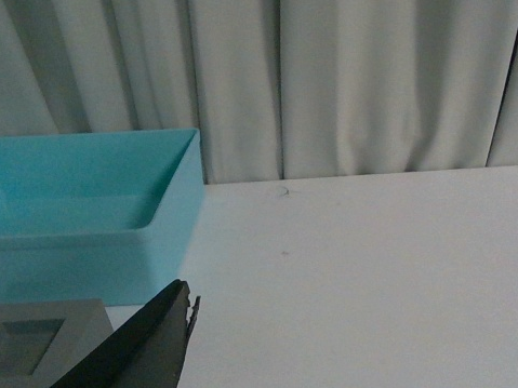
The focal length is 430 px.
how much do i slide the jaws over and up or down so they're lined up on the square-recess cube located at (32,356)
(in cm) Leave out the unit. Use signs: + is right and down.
-22.1, 20.6
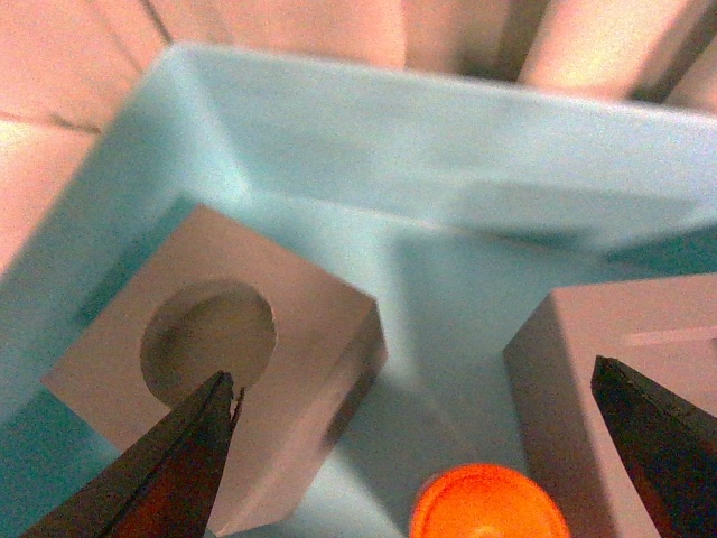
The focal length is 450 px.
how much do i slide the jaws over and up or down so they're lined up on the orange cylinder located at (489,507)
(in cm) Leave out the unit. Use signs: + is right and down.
3.3, 6.3
